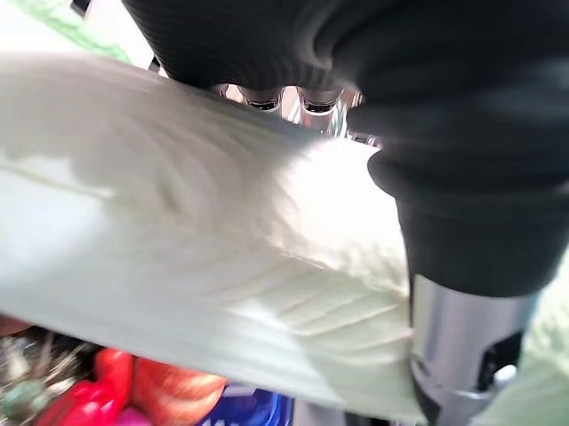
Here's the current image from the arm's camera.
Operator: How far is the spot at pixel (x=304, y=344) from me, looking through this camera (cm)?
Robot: ~9.6 cm
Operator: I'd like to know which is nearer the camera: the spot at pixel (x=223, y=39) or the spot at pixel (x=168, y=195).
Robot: the spot at pixel (x=223, y=39)
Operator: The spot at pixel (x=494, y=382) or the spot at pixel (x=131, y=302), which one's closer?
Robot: the spot at pixel (x=494, y=382)
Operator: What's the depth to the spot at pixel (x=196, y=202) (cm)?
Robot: ~10.3 cm
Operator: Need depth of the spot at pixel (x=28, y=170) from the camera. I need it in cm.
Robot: ~10.0 cm
